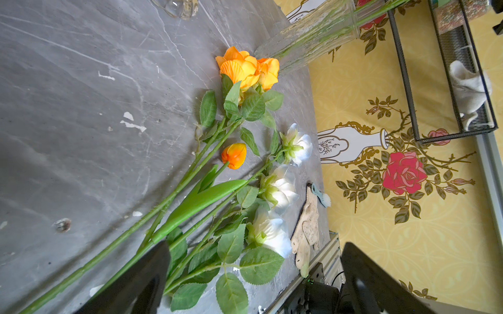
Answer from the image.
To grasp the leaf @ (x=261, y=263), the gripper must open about 1.8 inches.
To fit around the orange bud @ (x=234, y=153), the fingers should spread 1.3 inches.
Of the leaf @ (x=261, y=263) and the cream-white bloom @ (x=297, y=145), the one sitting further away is the cream-white bloom.
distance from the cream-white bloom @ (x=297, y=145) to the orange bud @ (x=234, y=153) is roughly 7.6 inches
